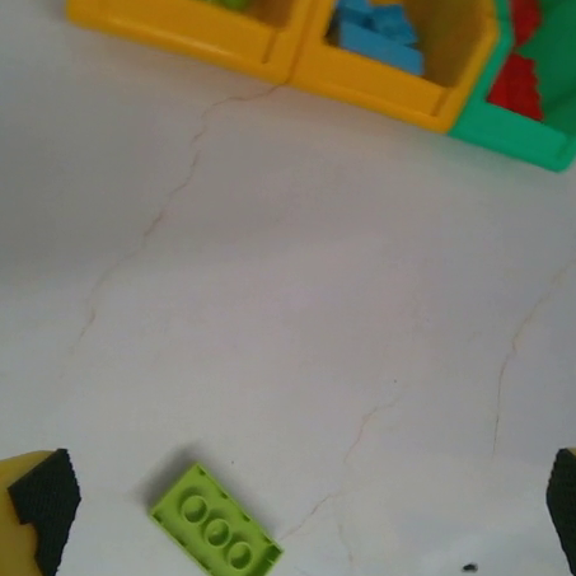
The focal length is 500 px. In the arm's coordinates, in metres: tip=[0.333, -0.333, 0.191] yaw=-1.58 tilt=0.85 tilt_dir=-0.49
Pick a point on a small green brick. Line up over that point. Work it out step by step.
Small green brick: pixel (196, 511)
Where the gripper would land: (143, 449)
Error right in the image ≈ 0.025 m
Error up in the image ≈ -0.028 m
Image right, in the arm's axes = (cos(yaw), sin(yaw)) = (cos(-1.58), sin(-1.58)) = (-0.009, -1.000)
Image up, in the arm's axes = (-sin(yaw), cos(yaw)) = (1.000, -0.009)
Move = error right × image right + error up × image up = 0.025 × (-0.009, -1.000) + (-0.028) × (1.000, -0.009) = (-0.028, -0.025) m
Target = tip + move = (0.333, -0.333) + (-0.028, -0.025) = (0.305, -0.358) m
Length of the move = √((-0.028)² + (-0.025)²) = 0.038 m
Lined up before the move (within 0.02 m)? 0.038 ≥ 0.02, so no
